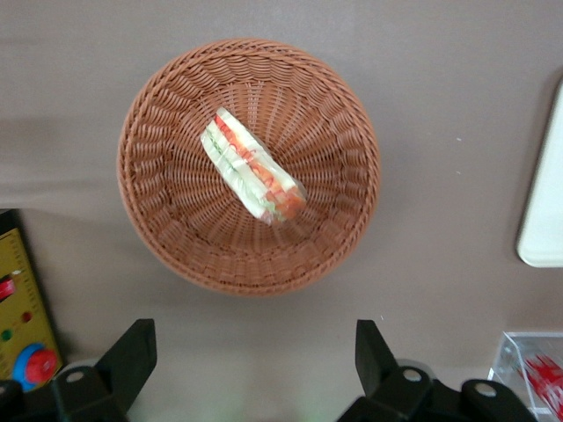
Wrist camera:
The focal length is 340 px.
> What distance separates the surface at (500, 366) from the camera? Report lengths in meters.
0.546 meters.
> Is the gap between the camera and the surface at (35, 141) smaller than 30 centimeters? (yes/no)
No.
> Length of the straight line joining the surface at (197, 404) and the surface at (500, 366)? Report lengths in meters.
0.502 meters.
